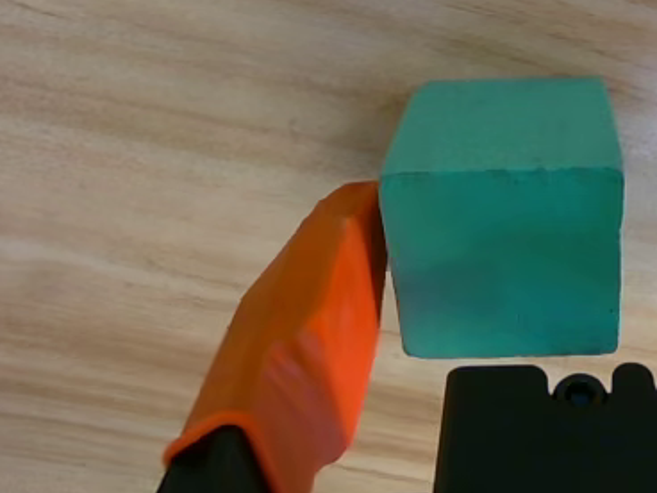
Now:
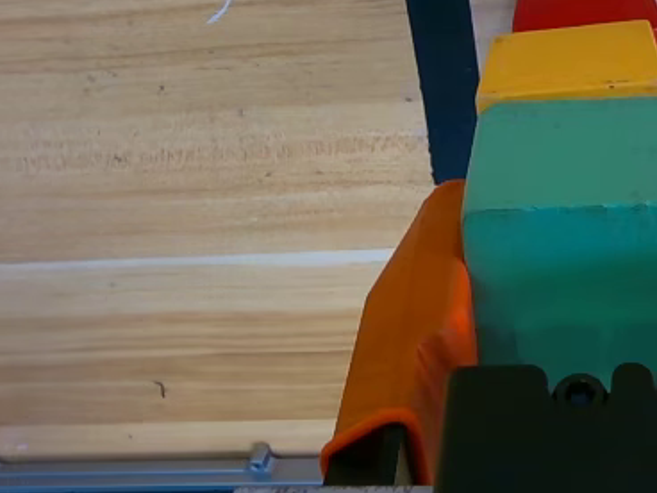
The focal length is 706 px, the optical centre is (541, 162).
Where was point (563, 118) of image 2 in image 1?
moved
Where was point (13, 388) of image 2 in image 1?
out of view
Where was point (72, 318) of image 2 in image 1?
out of view
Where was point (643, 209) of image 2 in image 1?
moved
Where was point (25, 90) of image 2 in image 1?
[47, 474]
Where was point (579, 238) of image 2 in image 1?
moved
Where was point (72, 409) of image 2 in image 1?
out of view
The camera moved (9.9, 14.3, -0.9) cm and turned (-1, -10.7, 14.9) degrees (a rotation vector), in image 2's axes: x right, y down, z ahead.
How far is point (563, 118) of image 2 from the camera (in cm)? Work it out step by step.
In image 1: it moved, so can't triangulate
Estimated depth ≈ 13.1 cm
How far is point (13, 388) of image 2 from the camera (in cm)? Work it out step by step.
In image 1: out of view, so can't triangulate
Estimated depth ≈ 31.0 cm
